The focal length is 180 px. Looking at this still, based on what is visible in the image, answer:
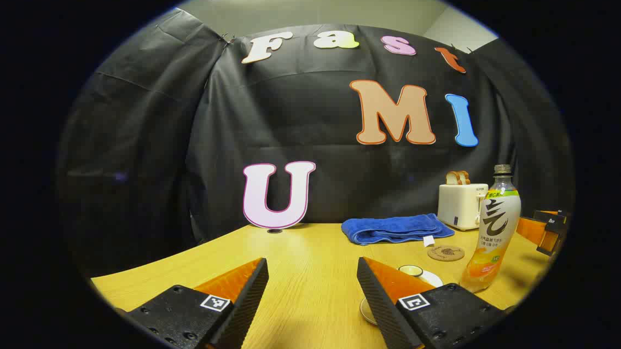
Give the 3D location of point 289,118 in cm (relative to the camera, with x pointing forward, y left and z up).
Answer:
(76.3, 9.5, 29.3)

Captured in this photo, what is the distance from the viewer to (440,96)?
0.64 meters

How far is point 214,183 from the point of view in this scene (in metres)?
0.69

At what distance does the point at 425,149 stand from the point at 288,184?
2.133 ft

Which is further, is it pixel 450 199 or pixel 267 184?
pixel 267 184

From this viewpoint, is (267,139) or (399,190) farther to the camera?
(267,139)

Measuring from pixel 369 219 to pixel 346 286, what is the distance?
0.37 metres

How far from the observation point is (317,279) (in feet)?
0.84

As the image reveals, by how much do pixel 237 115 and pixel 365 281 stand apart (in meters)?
0.92

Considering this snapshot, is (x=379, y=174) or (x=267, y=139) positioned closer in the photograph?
(x=379, y=174)

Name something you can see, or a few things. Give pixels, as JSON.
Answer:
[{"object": "teacup", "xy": [412, 271]}, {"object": "tall bottle", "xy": [494, 230]}]

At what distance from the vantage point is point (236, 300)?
0.223ft

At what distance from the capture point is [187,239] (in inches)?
23.99

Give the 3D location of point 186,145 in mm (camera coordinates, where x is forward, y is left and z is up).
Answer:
(676, 588, 168)

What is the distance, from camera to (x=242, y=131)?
0.79 m

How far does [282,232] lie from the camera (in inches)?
22.85

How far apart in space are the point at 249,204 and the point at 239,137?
0.37 metres

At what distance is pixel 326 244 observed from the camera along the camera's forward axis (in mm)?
458
